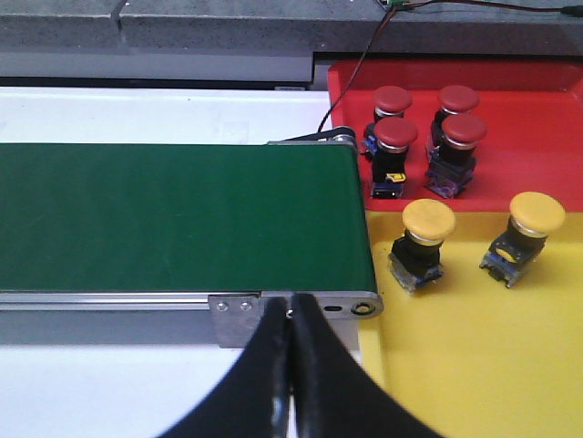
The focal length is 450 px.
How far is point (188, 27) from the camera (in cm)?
50.7
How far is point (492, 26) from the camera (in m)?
0.502
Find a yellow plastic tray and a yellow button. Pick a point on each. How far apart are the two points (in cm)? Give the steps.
Yellow plastic tray: pixel (480, 356), depth ~ 33.2 cm
Yellow button: pixel (428, 218), depth ~ 32.3 cm
Difference across the image ~ 10.9 cm
Depth difference = 33.2 - 32.3 = 0.9 cm
Distance = sqrt(difference across the image**2 + depth difference**2) = sqrt(10.9**2 + 0.9**2) = 10.9 cm
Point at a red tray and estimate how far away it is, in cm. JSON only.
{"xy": [531, 105], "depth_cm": 55.1}
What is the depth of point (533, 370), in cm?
32.4
